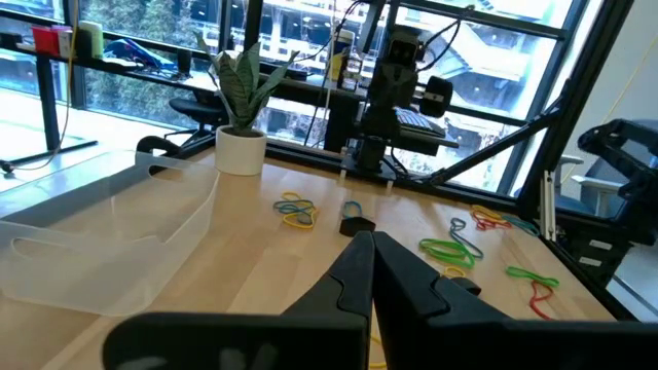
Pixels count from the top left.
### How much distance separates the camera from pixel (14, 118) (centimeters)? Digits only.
269.1

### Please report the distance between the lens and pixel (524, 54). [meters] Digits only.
2.491

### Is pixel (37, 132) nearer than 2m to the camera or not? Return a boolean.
false

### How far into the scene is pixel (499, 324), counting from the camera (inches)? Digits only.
1.4

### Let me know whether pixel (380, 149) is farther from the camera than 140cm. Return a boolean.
false

